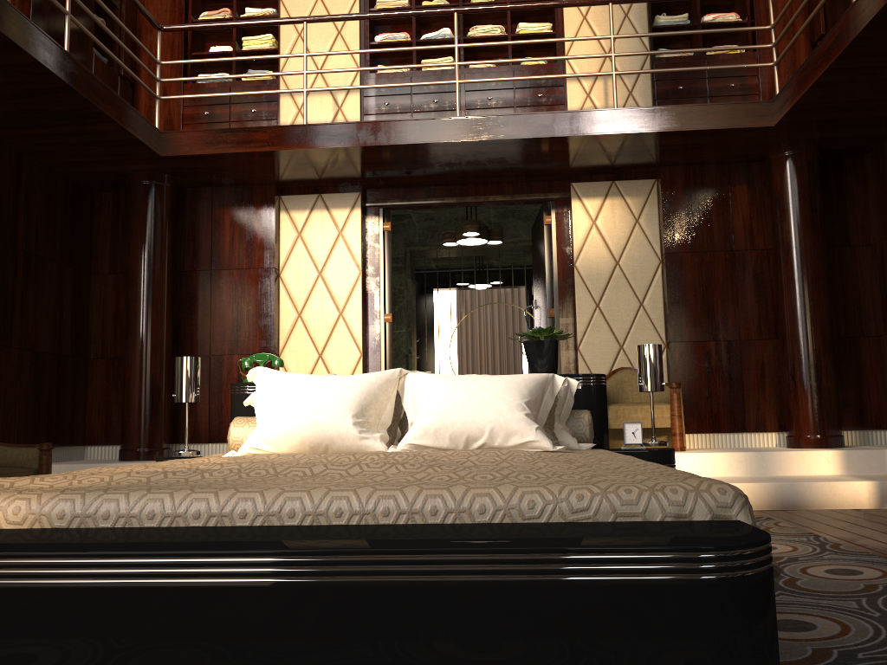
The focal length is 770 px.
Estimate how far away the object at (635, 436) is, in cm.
281.0
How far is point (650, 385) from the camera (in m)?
2.889
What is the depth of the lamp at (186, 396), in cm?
304.3
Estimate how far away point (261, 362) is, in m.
3.225
